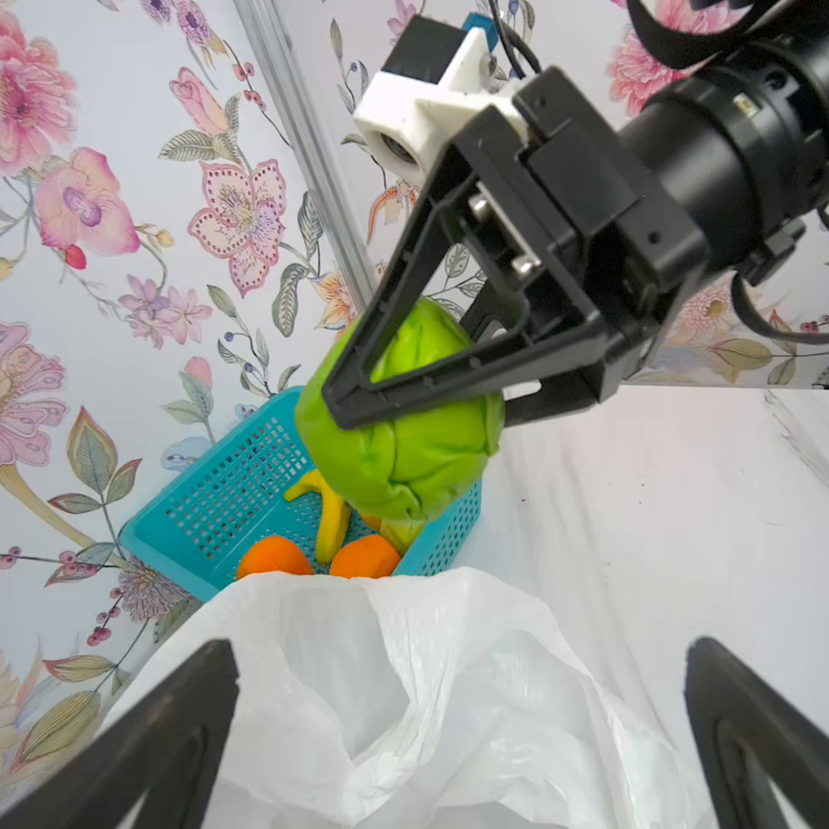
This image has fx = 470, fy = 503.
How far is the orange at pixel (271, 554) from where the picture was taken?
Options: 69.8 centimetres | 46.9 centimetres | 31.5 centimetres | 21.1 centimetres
46.9 centimetres
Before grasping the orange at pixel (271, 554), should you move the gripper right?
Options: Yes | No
No
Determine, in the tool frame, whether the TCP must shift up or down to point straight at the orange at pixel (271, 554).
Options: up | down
down
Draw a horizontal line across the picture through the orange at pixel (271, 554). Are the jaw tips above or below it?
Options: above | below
below
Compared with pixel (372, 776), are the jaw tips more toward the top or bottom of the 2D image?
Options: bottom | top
top
